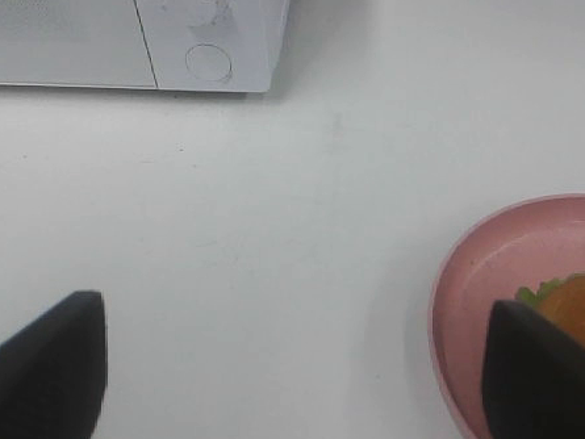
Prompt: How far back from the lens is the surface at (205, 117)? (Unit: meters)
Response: 0.520 meters

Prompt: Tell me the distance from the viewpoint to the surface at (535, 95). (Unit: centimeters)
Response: 50.0 centimeters

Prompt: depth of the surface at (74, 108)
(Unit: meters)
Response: 0.525 meters

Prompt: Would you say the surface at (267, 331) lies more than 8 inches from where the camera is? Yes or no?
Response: yes

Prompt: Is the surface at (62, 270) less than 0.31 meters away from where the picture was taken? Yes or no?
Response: no

